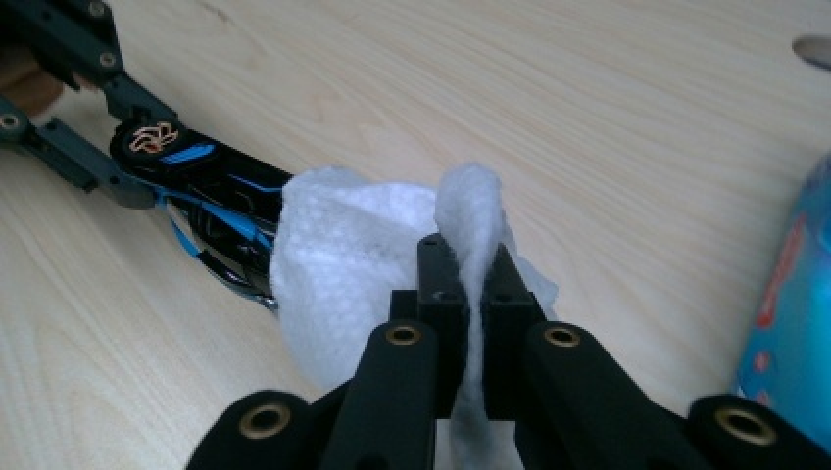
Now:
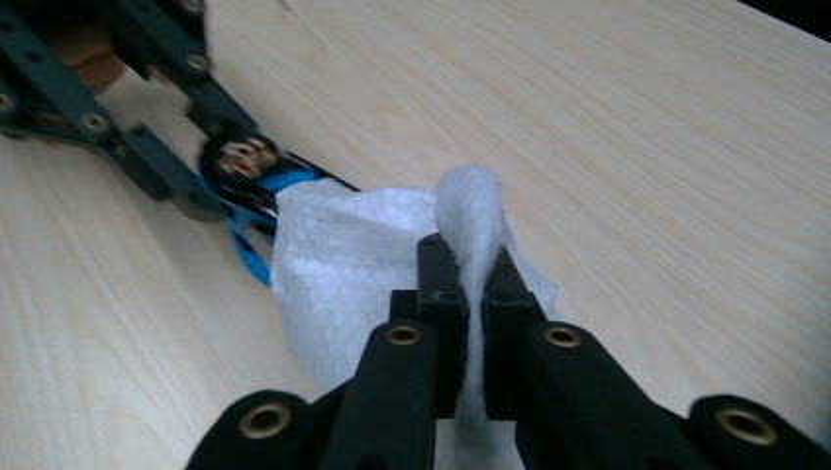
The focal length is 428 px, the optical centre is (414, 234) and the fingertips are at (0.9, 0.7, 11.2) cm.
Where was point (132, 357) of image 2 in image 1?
[89, 343]
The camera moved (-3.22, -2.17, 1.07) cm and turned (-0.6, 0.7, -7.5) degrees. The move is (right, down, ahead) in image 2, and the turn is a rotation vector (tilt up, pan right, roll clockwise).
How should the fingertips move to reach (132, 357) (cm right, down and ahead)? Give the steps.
Same point in image 1: (89, 343)
Lens distortion: small
Corrected for the turn = (89, 343) rotated by (0.6, -0.7, 7.5) degrees = (70, 295)
Shift in x = 70 - 132 = -62 px
Pixels from centre = 70 - 414 = -344 px
Depth = (focal length * move right - pixels from centre * move ahead) / shift = (428 * (-3.22) - (-344) * 1.07) / (-62) = (-1378.16 - (-368.08)) / (-62) = -1010.08 / (-62) = 16.3 cm
Right of the camera ~ -10.9 cm
Down from the camera ~ 4.7 cm
From the fingertips = (right, down, depth) - fingertips = (-10.9, 4.7, 16.3) - (0.9, 0.7, 11.2) = (-11.8, 4.0, 5.1) cm
Is that point where the fingertips would close? no
